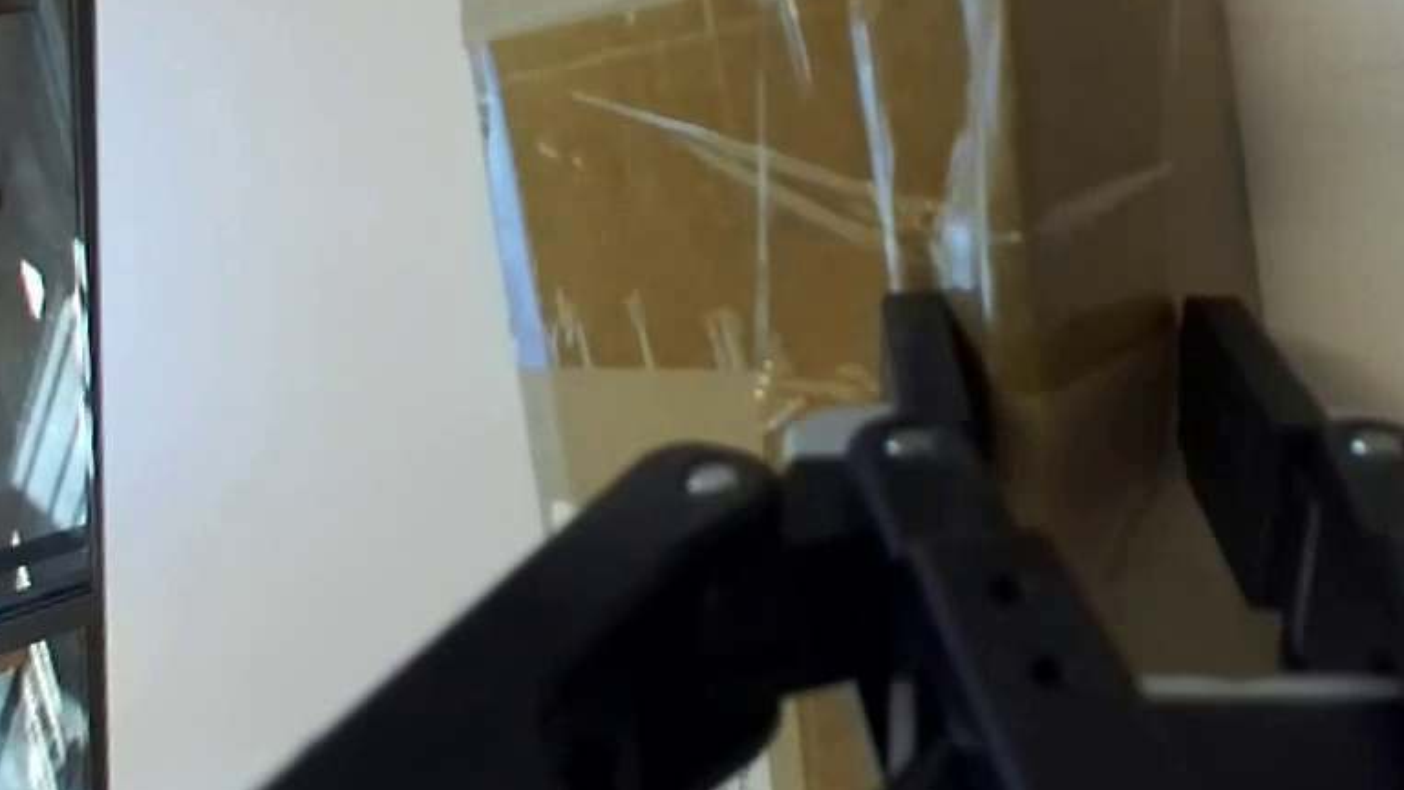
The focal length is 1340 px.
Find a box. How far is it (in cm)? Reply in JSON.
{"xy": [850, 44], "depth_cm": 17.0}
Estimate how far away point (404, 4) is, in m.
0.34
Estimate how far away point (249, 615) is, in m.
0.44
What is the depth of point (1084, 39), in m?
0.16
